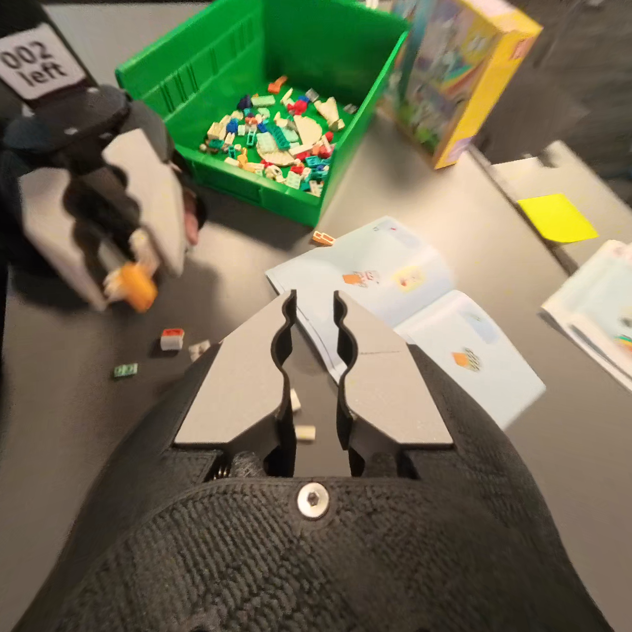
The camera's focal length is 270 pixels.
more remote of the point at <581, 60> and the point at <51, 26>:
the point at <581, 60>
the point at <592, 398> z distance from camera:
25.9 centimetres
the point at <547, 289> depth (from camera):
30.9 centimetres
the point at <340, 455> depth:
21.9 centimetres
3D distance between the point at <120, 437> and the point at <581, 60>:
389.0 centimetres
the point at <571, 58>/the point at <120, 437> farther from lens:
the point at <571, 58>
